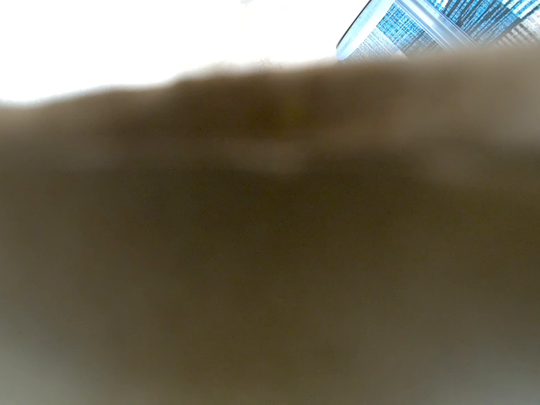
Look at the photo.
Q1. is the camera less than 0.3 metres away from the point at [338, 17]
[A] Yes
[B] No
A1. B

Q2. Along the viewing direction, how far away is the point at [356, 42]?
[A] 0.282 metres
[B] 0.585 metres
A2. B

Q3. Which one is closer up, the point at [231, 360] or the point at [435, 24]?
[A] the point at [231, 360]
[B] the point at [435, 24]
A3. A

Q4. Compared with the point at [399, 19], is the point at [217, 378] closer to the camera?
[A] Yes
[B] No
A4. A

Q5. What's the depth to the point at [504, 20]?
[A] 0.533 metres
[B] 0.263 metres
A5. A

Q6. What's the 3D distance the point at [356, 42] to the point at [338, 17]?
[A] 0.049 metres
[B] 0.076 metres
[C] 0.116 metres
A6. C

